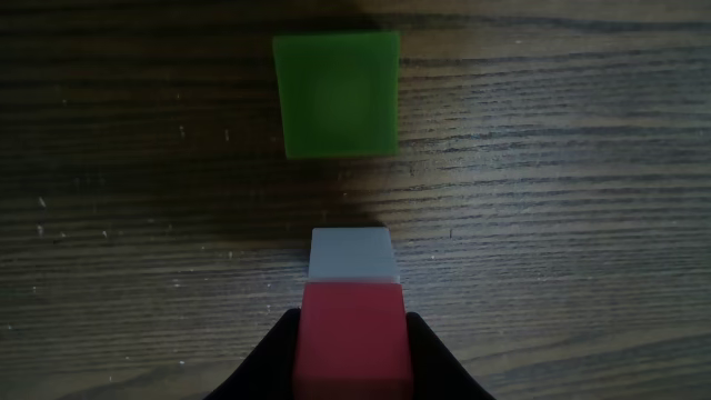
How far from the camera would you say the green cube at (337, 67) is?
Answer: approximately 2.9 in
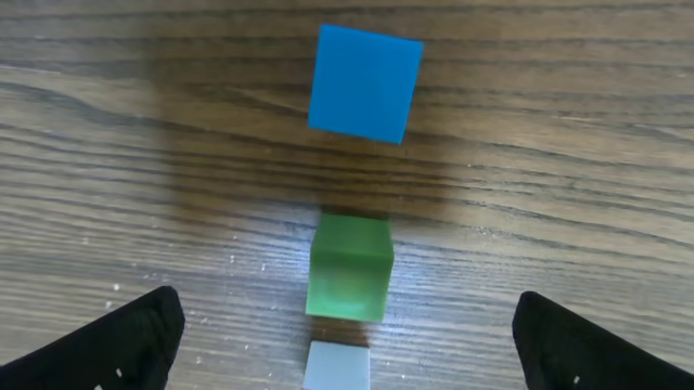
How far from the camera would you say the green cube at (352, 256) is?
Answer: approximately 4.3 in
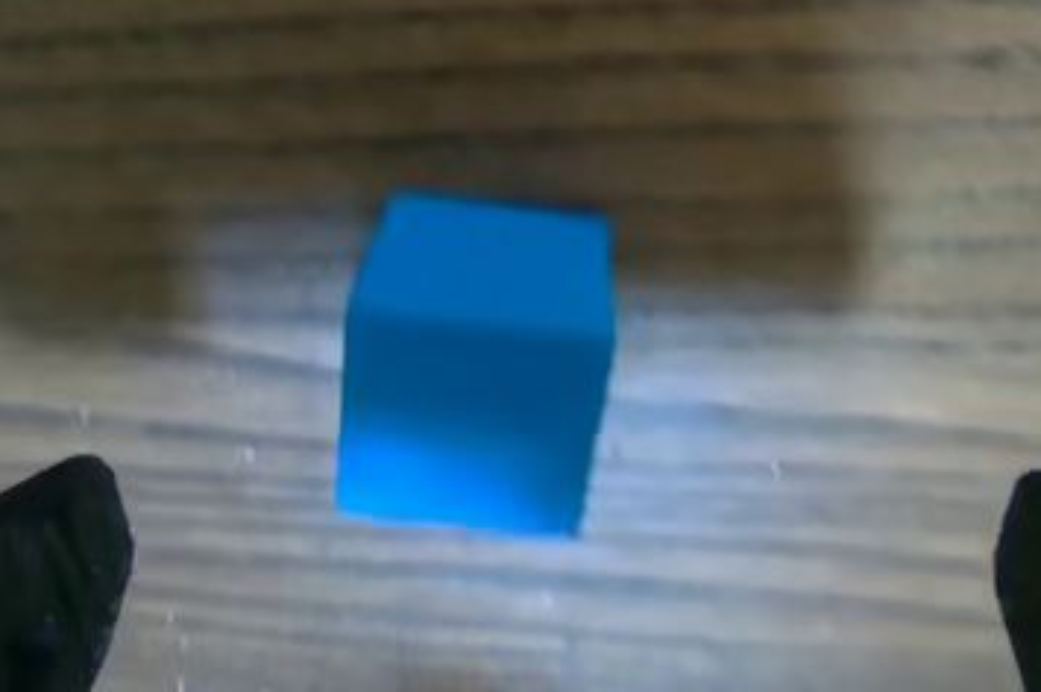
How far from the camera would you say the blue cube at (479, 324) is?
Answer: approximately 3.6 in
